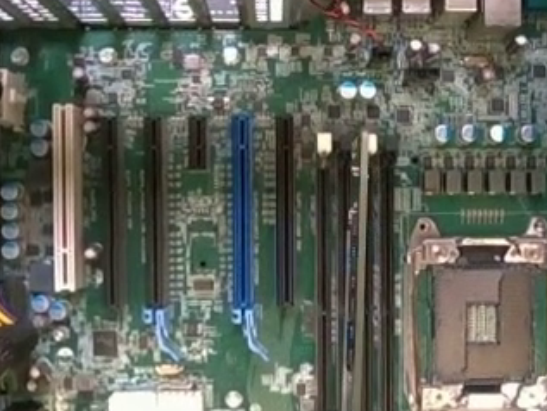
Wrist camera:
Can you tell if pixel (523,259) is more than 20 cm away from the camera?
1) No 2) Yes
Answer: 2) Yes
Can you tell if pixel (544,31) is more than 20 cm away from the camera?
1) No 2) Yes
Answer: 2) Yes
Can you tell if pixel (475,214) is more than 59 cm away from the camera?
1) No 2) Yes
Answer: 1) No
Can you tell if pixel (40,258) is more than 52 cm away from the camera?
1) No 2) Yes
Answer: 1) No
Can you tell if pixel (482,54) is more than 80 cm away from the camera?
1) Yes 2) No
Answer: 2) No
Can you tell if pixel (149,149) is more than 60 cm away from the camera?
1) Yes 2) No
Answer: 2) No
